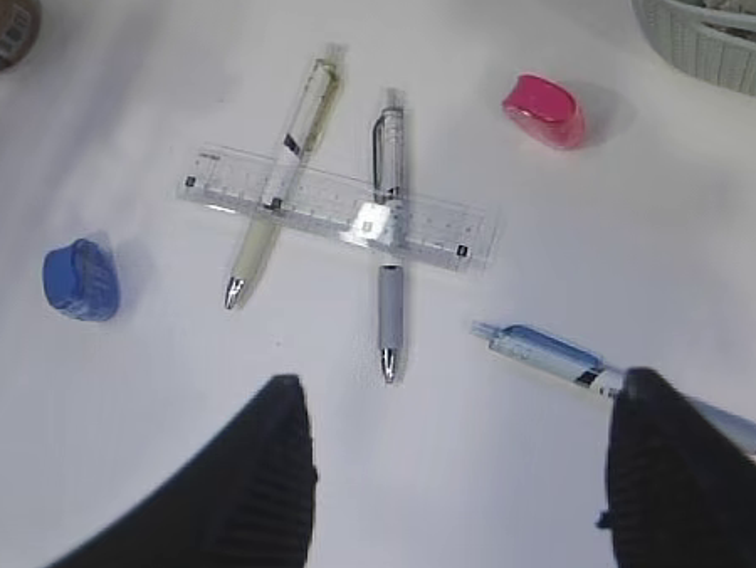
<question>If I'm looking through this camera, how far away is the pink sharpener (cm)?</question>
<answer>37.8</answer>
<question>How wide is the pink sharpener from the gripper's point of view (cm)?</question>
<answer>4.0</answer>
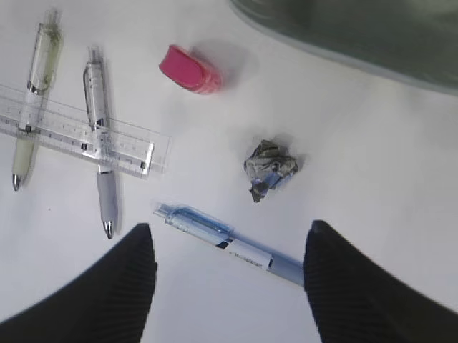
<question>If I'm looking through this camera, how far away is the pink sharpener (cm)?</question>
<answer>21.5</answer>
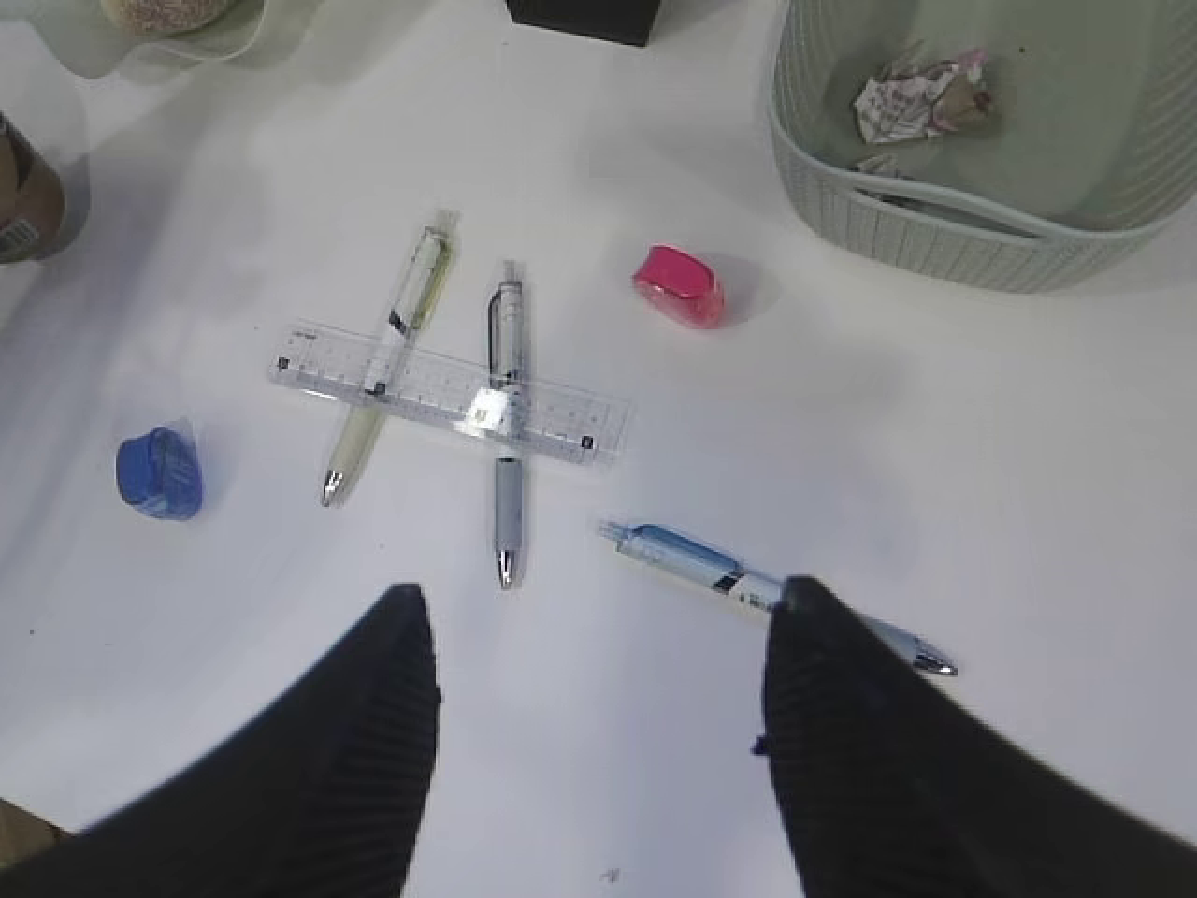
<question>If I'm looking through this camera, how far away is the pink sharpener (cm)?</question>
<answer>37.8</answer>
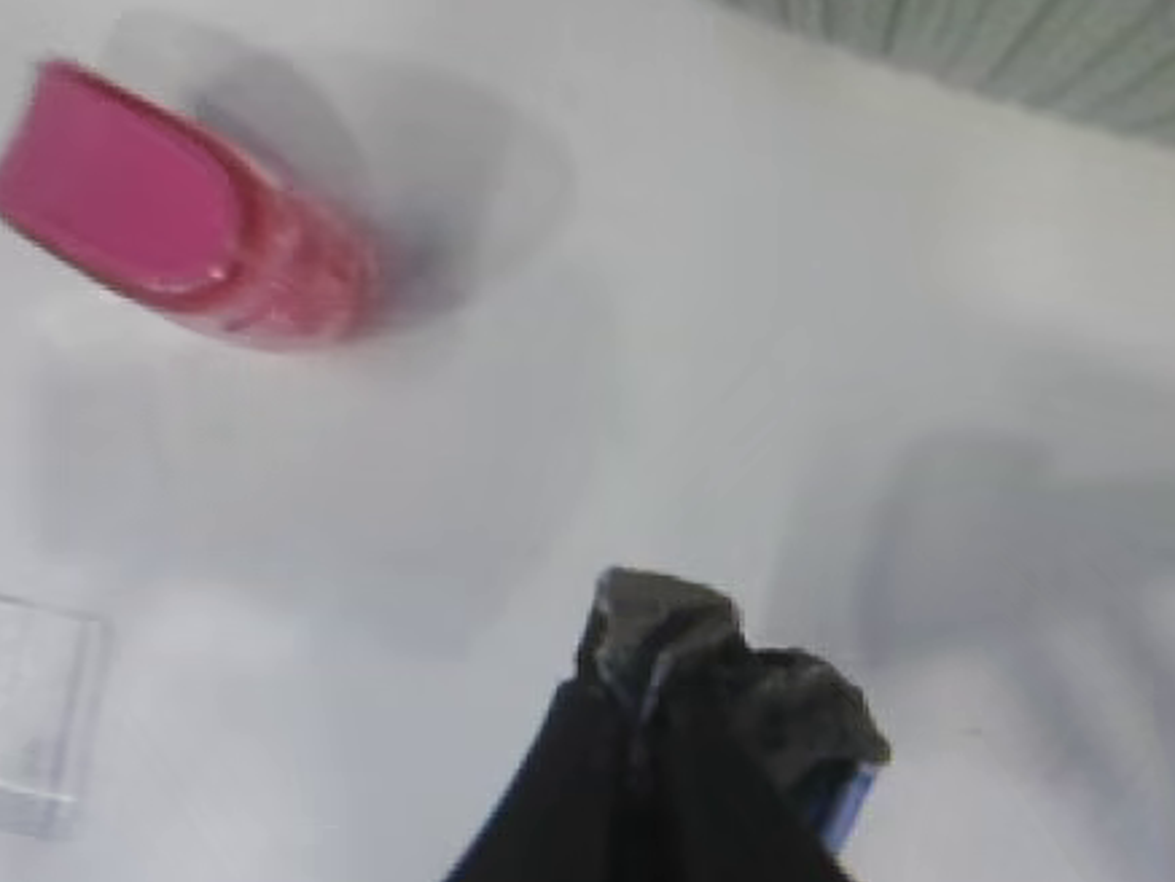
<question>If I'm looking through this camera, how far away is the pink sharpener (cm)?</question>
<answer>13.3</answer>
